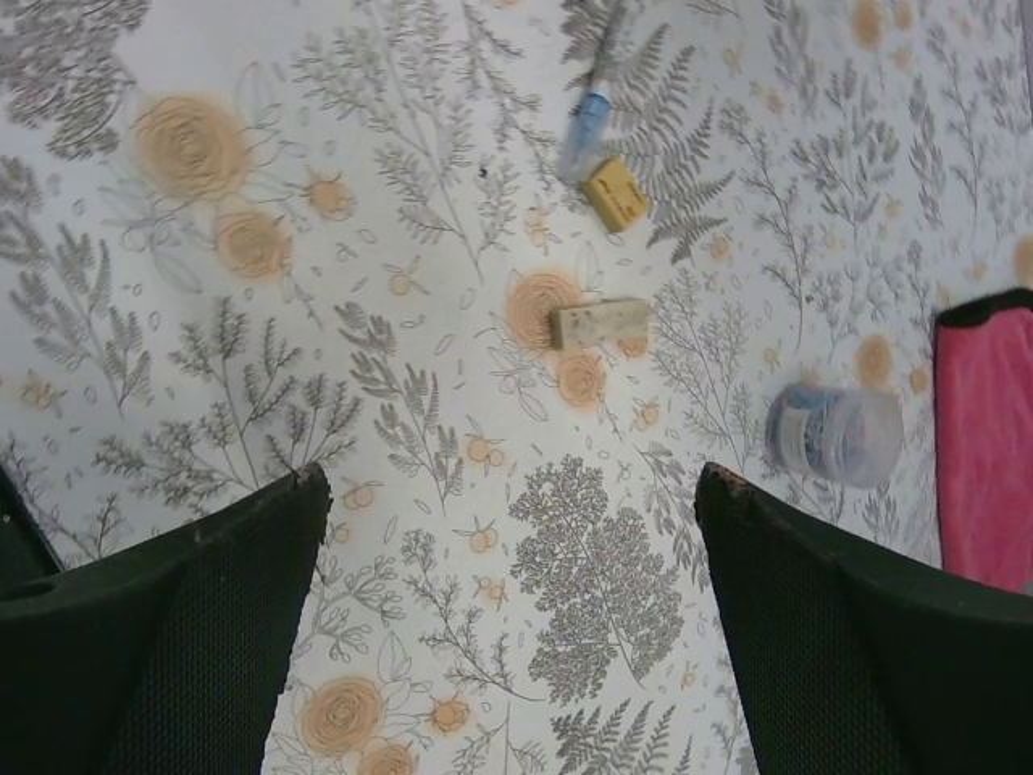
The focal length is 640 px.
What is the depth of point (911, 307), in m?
0.46
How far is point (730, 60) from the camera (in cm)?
36.1
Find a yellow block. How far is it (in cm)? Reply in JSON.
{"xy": [614, 196], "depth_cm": 32.2}
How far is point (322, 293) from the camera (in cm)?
27.7
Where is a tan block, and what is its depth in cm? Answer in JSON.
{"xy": [598, 322], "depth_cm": 32.6}
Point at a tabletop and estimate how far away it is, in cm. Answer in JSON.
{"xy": [404, 242], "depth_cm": 29.0}
